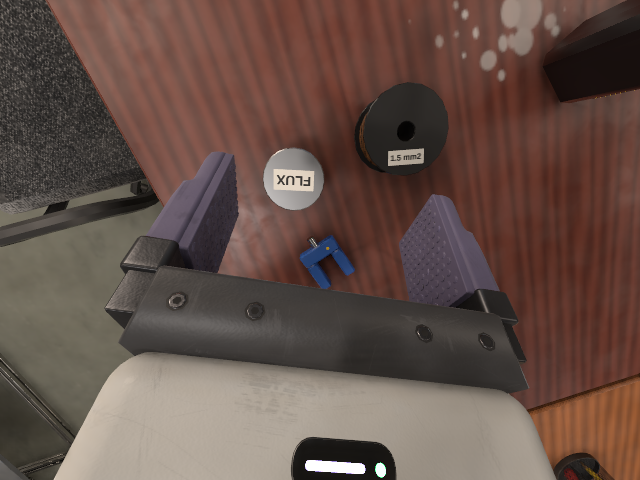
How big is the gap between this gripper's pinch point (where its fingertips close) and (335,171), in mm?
187

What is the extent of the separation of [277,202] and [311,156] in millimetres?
57

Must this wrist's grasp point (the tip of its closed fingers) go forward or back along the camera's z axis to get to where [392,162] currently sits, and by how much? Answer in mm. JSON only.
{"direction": "forward", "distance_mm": 127}

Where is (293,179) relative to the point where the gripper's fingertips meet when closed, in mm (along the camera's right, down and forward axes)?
(-31, -43, 127)

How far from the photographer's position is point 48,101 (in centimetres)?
48.4

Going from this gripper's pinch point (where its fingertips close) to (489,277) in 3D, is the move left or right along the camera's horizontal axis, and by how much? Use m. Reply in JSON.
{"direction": "right", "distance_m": 0.056}

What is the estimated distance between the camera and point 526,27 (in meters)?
0.27

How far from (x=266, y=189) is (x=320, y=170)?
0.06 metres

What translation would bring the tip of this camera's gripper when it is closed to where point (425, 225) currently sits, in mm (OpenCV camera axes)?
(45, 11, -8)

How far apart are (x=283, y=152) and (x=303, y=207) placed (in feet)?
0.19

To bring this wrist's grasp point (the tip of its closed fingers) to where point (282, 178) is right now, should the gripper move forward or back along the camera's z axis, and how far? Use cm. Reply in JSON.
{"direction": "forward", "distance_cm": 12.7}

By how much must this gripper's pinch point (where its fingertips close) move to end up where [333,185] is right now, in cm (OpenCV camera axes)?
(1.2, -4.8, 18.1)

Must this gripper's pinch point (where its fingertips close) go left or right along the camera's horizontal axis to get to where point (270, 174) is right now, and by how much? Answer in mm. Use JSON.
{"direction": "left", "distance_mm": 53}

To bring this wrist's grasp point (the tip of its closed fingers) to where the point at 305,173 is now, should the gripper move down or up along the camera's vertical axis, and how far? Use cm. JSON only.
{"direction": "up", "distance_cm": 4.8}

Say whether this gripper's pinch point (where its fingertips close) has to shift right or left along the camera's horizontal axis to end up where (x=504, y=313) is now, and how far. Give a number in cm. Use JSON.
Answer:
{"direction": "right", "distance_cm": 5.4}

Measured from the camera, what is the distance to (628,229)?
353 mm

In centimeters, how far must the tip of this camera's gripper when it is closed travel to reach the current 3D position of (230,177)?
4.8

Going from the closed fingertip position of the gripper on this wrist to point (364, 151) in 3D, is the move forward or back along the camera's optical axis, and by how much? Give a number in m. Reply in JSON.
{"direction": "forward", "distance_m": 0.158}

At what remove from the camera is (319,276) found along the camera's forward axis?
33.0cm

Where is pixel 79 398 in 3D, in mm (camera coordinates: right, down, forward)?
(-1190, 784, 1279)
